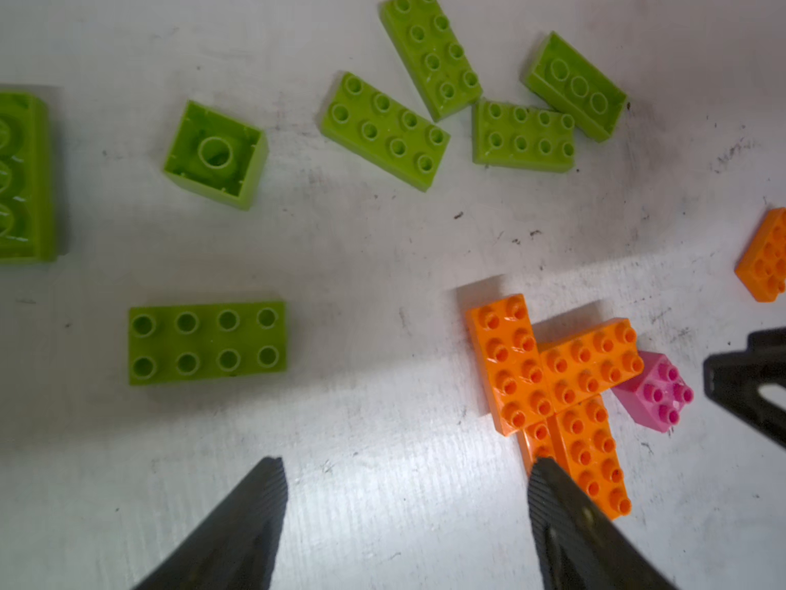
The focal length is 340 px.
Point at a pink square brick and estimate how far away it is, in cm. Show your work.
Position in the image: (655, 395)
Endpoints: (634, 420), (674, 366)
Apparent size = sqrt((674 - 634)^2 + (420 - 366)^2) = 67 px
Physical size: about 3.8 cm
Depth = focal length * physical size / apparent size = 340 * 3.8 / 67 = 19.3 cm
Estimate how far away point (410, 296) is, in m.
0.185
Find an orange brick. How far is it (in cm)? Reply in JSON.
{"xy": [775, 250], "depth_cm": 24.3}
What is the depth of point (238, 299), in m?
0.163
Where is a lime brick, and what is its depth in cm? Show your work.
Position in the image: (415, 20)
Endpoints: (405, 64), (456, 38)
Apparent size = sqrt((456 - 405)^2 + (64 - 38)^2) = 57 px
Physical size: about 3.3 cm
Depth = focal length * physical size / apparent size = 340 * 3.3 / 57 = 19.7 cm
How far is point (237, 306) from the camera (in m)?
0.154
